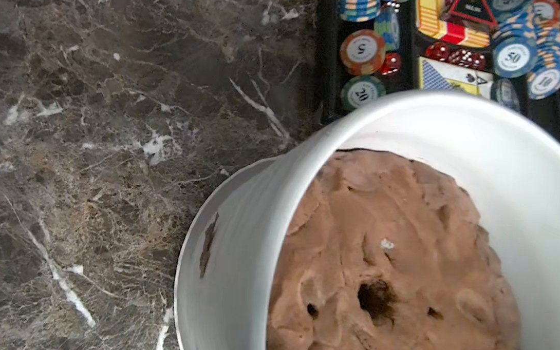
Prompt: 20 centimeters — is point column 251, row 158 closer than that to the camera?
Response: Nope

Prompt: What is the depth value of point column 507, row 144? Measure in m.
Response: The estimated depth of point column 507, row 144 from the camera is 0.200 meters.

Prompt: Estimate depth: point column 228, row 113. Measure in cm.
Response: Looking through the camera, point column 228, row 113 is about 31.9 centimeters away.

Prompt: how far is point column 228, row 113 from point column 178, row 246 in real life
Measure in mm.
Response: The estimated distance from point column 228, row 113 to point column 178, row 246 is 123 millimeters.

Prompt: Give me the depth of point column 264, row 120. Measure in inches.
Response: Point column 264, row 120 is at a depth of 13.1 inches.

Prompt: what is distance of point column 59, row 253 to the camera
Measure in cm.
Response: The estimated depth of point column 59, row 253 from the camera is 23.7 centimeters.

